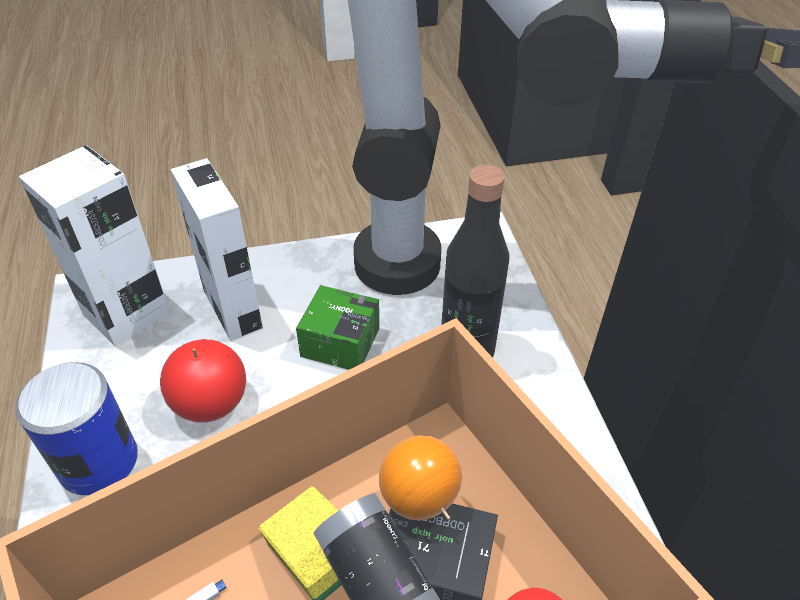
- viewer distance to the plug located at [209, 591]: 59.8 centimeters
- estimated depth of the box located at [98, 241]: 70.2 centimeters
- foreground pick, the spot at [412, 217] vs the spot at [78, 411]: the spot at [78, 411]
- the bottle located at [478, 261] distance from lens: 66.4 centimeters
